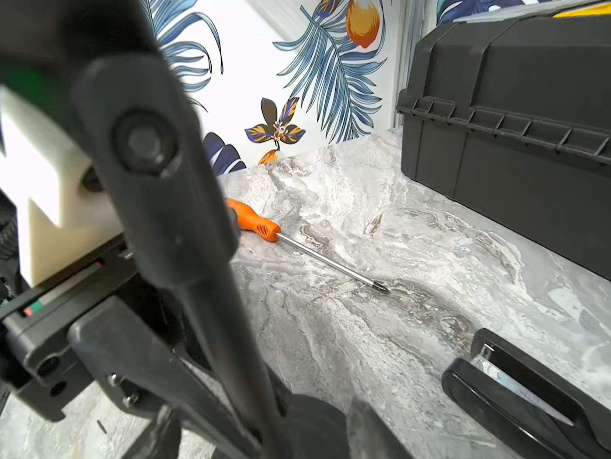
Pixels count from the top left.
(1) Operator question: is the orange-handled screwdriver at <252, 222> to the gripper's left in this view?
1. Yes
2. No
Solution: 1
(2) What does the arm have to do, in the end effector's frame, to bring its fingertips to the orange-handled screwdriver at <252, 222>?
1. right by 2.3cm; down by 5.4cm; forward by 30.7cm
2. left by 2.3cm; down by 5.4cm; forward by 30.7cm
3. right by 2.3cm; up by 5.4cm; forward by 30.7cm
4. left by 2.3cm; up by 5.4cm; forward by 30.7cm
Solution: 2
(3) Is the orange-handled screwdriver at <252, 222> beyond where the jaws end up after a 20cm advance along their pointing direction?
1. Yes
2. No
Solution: 1
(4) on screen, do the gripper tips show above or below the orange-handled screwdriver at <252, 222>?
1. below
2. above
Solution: 1
